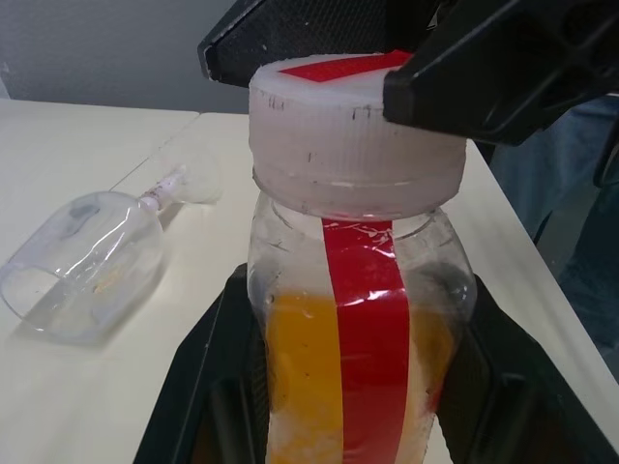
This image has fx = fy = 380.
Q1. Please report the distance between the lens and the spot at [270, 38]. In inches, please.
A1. About 3.0 inches.

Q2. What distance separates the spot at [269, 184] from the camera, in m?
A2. About 0.063 meters.

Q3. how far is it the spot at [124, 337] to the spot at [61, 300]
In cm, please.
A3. About 4.3 centimeters.

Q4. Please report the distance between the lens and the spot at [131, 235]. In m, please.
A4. About 0.243 meters.

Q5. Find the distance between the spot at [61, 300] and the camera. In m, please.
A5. About 0.220 meters.

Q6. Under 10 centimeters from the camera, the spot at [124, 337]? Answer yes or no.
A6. No.

